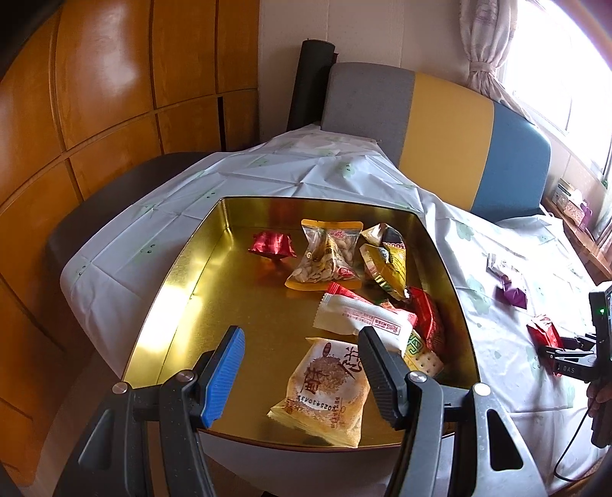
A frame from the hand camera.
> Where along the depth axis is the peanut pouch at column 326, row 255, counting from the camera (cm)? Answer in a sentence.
The depth of the peanut pouch at column 326, row 255 is 25.5cm.
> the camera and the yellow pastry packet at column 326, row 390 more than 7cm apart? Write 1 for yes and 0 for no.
1
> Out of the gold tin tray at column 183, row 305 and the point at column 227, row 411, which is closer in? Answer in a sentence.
Of the gold tin tray at column 183, row 305 and the point at column 227, row 411, the shallower in depth is the point at column 227, row 411.
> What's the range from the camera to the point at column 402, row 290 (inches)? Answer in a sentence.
In this image, the depth of the point at column 402, row 290 is roughly 8.9in.
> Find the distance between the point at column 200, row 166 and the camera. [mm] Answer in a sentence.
The camera is separated from the point at column 200, row 166 by 521mm.
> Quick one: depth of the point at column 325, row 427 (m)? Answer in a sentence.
The point at column 325, row 427 sits 0.135m from the camera.
